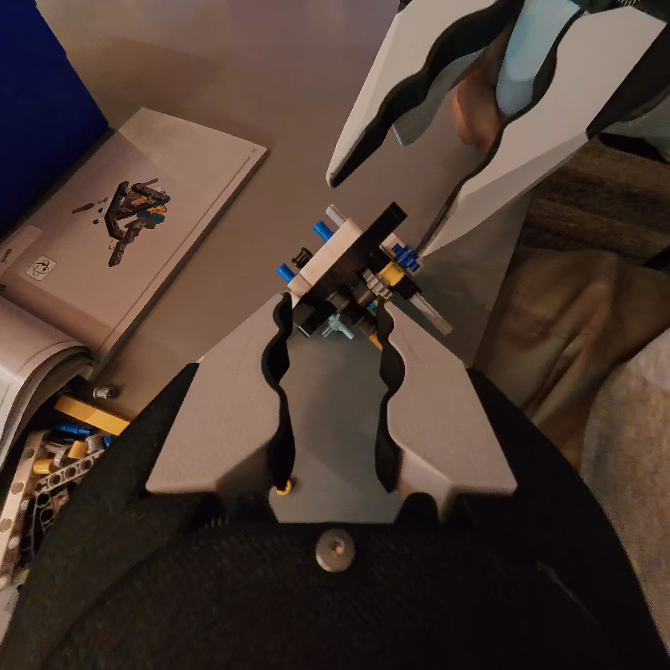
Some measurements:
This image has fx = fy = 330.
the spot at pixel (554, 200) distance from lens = 103.3 centimeters
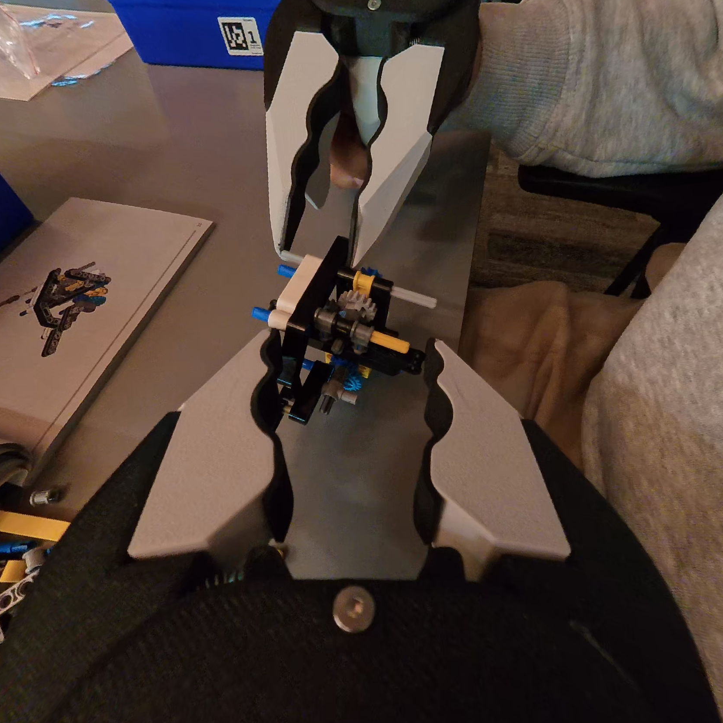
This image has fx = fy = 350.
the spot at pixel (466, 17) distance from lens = 15.7 centimeters
